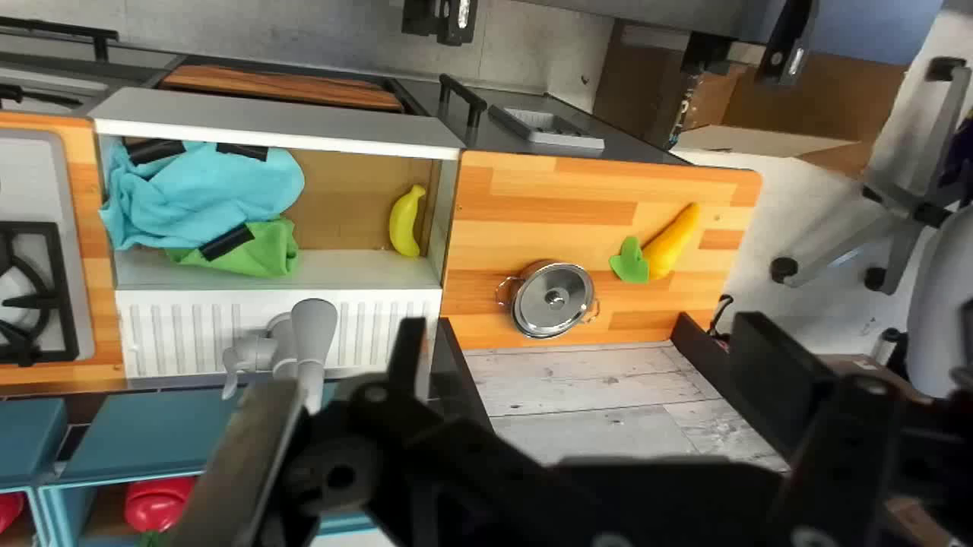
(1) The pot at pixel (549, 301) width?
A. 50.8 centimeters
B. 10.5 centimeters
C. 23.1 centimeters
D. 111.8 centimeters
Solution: B. 10.5 centimeters
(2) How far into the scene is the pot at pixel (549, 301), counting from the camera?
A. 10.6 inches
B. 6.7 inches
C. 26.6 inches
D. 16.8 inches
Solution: C. 26.6 inches
